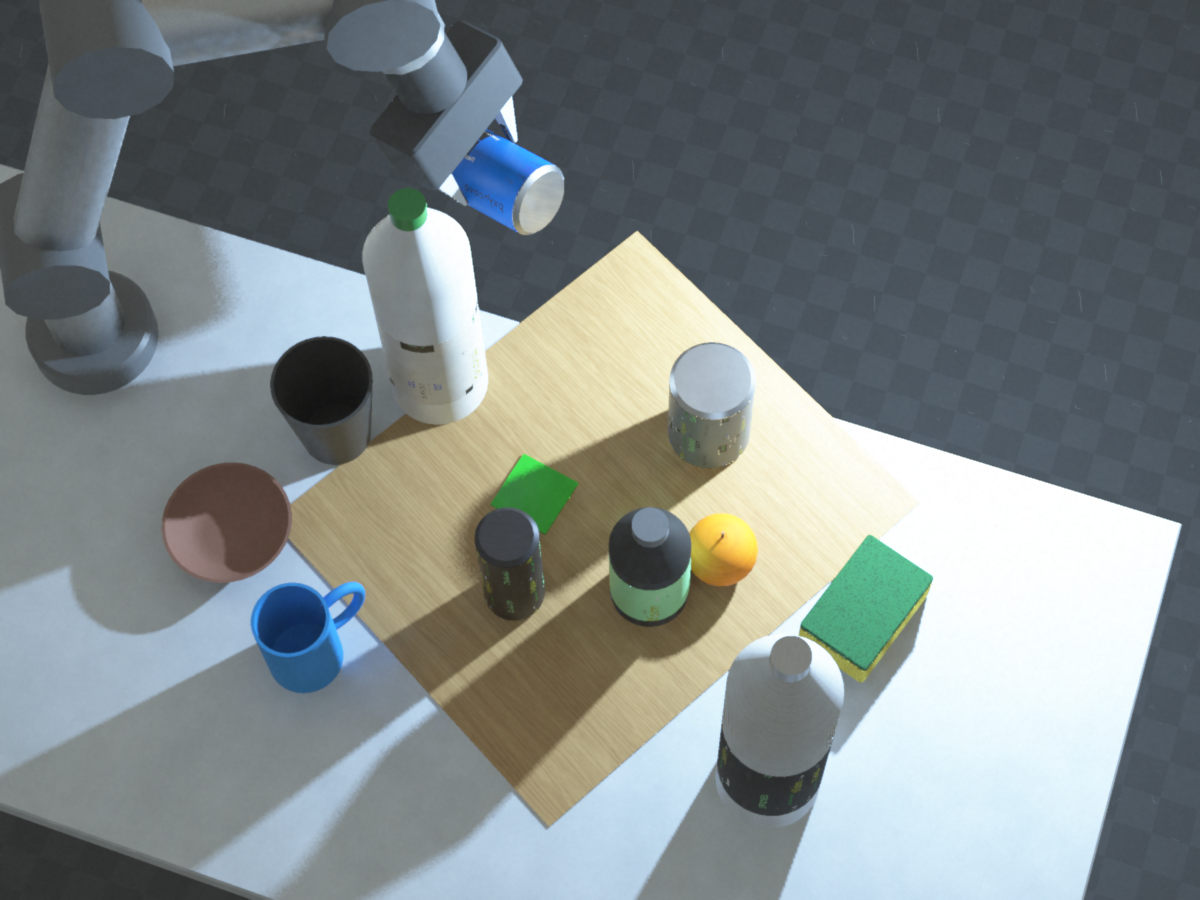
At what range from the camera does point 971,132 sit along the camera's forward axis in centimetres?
282.6

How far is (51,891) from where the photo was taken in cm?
243.5

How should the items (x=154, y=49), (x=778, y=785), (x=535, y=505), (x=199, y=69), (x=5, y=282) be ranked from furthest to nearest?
1. (x=199, y=69)
2. (x=535, y=505)
3. (x=5, y=282)
4. (x=778, y=785)
5. (x=154, y=49)

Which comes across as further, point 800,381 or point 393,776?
point 800,381

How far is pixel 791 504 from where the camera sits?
1.945m

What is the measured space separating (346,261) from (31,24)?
22.41 inches

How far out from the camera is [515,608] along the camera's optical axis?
6.142ft

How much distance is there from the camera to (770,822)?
1807 mm

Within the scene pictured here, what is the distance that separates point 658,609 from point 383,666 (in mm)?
243

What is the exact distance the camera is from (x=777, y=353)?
2.698m

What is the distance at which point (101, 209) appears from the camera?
1804 millimetres

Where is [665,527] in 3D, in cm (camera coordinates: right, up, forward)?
(5.3, -6.3, 177.7)

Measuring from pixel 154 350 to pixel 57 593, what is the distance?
24.4cm

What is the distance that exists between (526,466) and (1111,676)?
0.540m

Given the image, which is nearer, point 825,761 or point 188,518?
point 825,761

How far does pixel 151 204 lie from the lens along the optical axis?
2.800 metres

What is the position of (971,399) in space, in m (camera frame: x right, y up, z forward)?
(0.452, 0.061, 2.668)

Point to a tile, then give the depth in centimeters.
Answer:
(535, 492), 195.0 centimeters
